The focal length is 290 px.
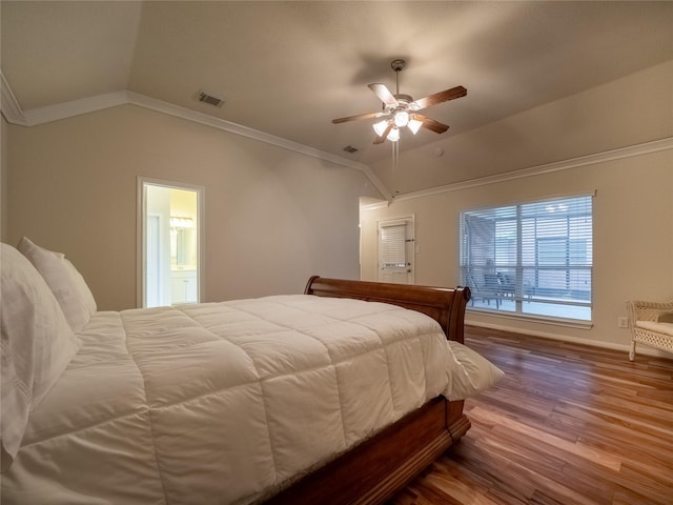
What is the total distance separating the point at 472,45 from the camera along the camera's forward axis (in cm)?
237

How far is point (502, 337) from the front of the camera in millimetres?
4160

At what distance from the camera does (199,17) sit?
6.88ft

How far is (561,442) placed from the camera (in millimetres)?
1763

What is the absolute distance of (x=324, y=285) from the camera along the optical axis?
2758mm

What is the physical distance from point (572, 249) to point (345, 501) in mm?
4397

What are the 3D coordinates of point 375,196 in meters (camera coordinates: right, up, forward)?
(0.79, 1.13, 5.75)

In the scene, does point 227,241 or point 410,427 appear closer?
point 410,427

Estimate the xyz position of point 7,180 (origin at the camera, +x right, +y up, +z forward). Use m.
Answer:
(-2.91, 0.64, 2.54)

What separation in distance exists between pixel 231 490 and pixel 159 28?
2960 millimetres

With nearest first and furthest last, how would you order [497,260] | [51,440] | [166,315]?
1. [51,440]
2. [166,315]
3. [497,260]

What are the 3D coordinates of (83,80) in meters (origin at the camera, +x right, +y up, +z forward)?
(-2.24, 1.52, 2.53)

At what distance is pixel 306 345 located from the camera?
1120 millimetres

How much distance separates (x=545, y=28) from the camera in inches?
86.4

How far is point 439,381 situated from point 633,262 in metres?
3.67

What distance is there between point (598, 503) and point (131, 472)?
1.94 m

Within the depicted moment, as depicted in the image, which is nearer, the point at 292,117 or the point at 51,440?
the point at 51,440

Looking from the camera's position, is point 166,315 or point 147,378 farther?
point 166,315

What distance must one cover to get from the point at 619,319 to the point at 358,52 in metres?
4.32

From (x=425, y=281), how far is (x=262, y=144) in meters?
3.86

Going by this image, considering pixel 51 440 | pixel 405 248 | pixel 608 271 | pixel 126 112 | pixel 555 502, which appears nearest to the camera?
pixel 51 440

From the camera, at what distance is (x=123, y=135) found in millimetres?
3053

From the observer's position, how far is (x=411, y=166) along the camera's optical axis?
202 inches
